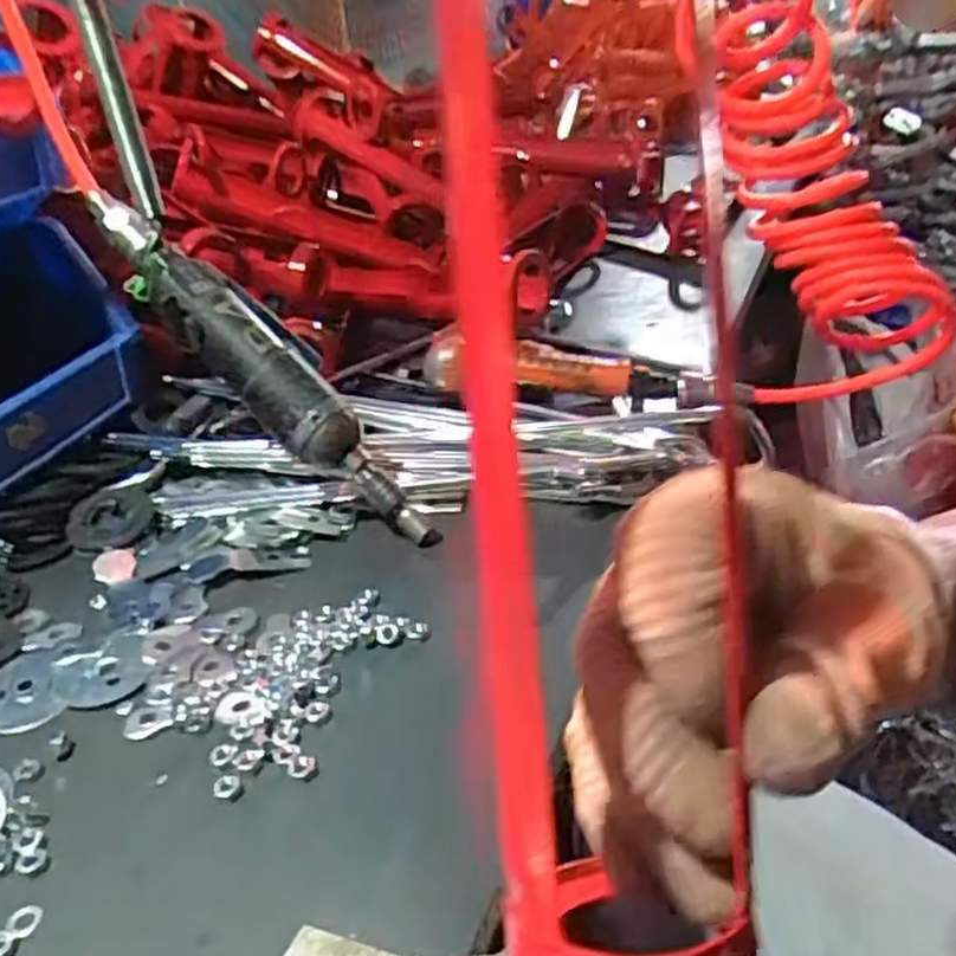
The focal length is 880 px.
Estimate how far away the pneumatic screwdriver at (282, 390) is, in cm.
47.5
